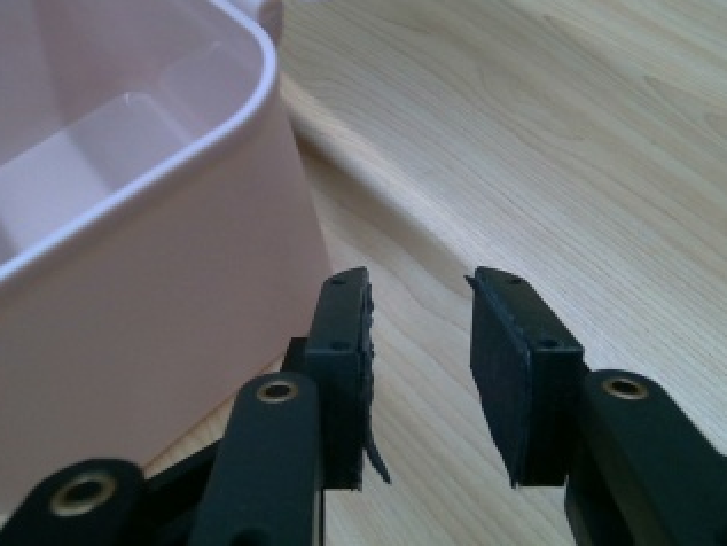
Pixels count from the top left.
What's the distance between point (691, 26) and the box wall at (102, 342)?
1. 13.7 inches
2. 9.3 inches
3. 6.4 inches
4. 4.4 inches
1
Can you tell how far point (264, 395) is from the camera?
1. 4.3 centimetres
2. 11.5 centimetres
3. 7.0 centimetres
3
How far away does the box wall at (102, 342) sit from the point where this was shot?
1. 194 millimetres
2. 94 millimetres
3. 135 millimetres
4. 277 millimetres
3
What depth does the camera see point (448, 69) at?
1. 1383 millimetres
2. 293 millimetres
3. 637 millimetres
2
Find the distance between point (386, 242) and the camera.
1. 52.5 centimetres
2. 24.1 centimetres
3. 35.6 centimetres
2
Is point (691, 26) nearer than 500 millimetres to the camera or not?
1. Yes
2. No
1
